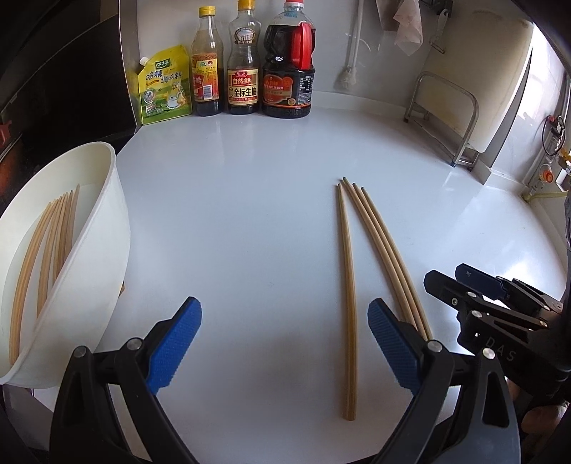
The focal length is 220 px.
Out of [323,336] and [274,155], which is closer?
[323,336]

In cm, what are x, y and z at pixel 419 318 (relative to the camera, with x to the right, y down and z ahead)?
(11.3, 6.6, 15.0)

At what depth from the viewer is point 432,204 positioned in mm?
252

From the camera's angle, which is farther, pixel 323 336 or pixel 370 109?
pixel 370 109

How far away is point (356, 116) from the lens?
1.401ft

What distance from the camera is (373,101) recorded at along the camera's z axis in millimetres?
434

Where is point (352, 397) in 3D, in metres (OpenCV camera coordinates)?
(0.046, 0.108, 0.116)

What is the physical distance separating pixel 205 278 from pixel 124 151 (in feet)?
1.082

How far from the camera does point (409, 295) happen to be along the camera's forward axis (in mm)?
163

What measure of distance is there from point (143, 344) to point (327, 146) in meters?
0.333

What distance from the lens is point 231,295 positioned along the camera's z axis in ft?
0.530

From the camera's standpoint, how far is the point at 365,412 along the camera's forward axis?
110 mm

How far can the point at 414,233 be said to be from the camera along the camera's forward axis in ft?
0.707

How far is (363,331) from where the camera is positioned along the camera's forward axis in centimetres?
14.9

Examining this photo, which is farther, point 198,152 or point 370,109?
point 370,109

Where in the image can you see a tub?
(93,257)

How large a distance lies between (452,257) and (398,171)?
15.8cm

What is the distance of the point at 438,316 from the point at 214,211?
0.243 m
